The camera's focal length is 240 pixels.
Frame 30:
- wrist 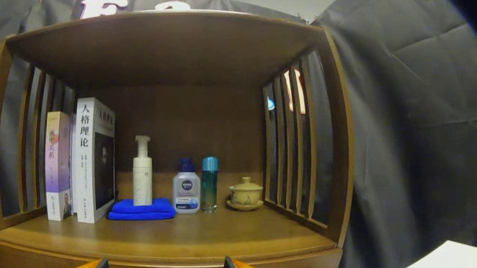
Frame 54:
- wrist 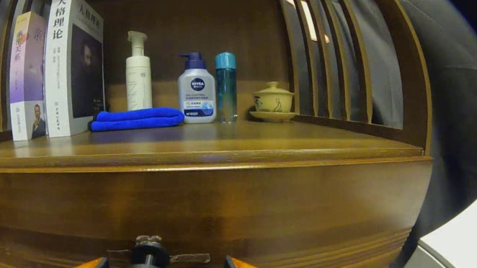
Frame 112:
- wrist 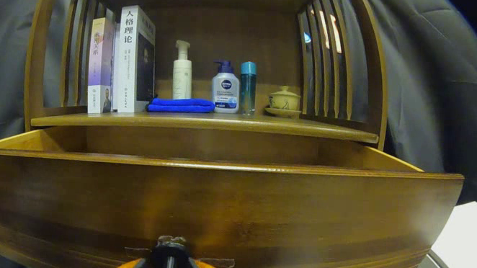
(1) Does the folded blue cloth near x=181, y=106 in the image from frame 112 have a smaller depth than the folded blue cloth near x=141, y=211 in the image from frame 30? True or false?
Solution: False.
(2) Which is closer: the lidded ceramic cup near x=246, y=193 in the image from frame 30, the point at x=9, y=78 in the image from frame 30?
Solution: The lidded ceramic cup near x=246, y=193 in the image from frame 30.
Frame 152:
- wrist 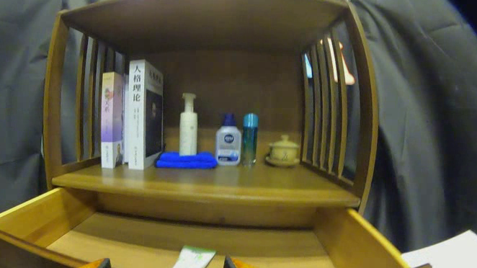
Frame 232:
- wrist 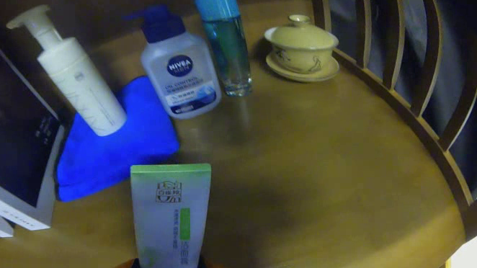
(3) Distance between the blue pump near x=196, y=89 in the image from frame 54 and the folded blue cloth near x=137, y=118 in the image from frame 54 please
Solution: About 0.113 m.
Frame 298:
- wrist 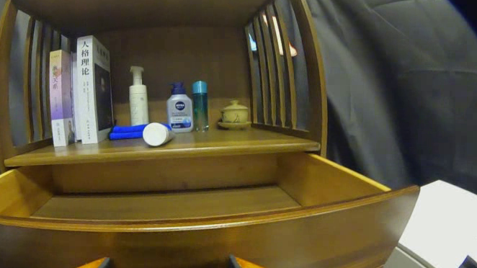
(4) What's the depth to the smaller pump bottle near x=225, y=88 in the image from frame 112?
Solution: About 0.520 m.
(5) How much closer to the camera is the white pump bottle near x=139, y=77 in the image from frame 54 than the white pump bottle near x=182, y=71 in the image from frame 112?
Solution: 0.156 m.
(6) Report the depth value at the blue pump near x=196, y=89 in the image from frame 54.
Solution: About 0.374 m.
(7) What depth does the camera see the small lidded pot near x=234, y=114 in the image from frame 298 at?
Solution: About 0.593 m.
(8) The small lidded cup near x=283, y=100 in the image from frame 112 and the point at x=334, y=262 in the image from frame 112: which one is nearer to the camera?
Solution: The point at x=334, y=262 in the image from frame 112.
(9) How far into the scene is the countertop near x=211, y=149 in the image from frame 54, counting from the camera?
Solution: About 0.159 m.
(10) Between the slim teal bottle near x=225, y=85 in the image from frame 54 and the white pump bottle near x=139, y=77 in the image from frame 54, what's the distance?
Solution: About 0.147 m.
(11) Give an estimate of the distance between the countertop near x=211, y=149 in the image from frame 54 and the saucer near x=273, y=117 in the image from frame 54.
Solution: About 0.281 m.
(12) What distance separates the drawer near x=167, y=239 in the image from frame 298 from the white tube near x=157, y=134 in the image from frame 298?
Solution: About 0.236 m.
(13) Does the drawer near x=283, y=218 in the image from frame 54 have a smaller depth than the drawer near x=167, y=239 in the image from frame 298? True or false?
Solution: False.
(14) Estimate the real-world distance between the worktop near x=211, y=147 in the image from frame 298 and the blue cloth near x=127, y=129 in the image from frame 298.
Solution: About 0.236 m.
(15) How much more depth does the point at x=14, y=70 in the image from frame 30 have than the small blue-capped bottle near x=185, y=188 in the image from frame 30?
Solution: About 0.178 m.
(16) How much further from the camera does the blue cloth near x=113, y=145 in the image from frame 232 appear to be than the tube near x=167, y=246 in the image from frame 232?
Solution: About 0.098 m.
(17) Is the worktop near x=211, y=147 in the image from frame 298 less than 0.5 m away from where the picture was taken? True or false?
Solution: True.
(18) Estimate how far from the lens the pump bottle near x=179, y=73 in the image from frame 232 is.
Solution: About 0.197 m.
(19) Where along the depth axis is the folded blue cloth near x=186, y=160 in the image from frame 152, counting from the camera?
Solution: About 0.502 m.
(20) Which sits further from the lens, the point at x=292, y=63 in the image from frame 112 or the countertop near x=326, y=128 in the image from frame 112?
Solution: The point at x=292, y=63 in the image from frame 112.
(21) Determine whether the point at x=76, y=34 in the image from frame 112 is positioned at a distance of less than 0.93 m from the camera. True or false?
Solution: True.
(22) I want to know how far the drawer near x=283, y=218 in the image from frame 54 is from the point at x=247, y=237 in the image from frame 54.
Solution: About 0.030 m.
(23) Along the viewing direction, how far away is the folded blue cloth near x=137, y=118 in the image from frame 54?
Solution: About 0.312 m.
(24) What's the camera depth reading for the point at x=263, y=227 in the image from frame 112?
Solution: About 0.144 m.
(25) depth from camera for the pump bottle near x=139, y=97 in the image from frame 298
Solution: About 0.519 m.
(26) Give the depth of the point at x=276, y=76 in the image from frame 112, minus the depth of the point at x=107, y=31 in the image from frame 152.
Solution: 0.194 m.
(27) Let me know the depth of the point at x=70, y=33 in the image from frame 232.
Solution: About 0.214 m.
